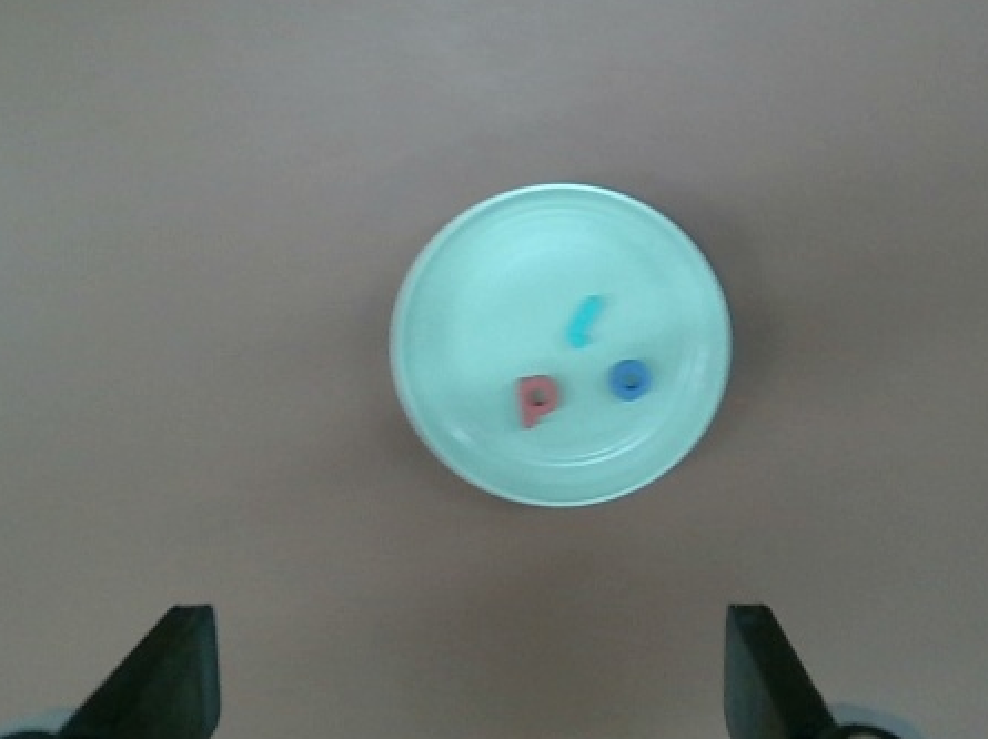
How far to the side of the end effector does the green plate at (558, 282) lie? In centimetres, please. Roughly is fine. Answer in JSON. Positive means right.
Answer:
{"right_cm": 3}
